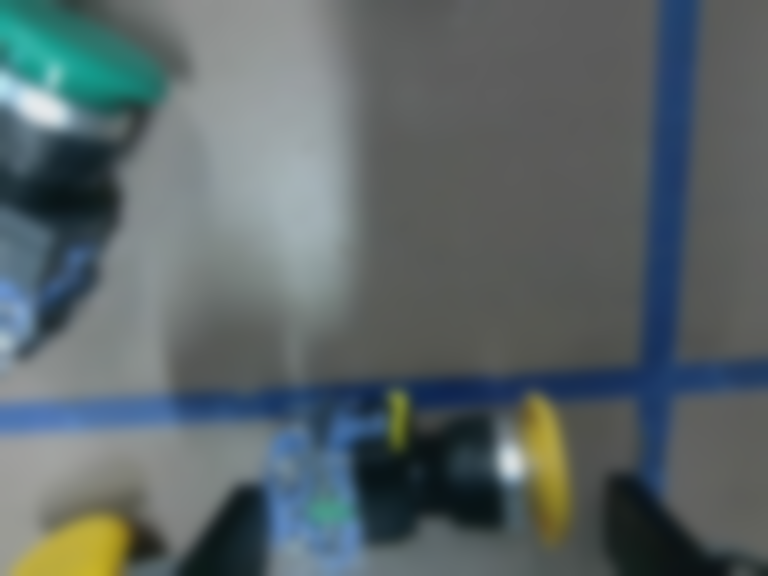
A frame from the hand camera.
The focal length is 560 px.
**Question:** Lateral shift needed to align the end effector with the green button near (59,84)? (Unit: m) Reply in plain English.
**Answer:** 0.077 meters to the left to line up with the green button near (59,84).

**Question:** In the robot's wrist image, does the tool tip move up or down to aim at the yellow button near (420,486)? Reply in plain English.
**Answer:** Shift up, then it points at the yellow button near (420,486).

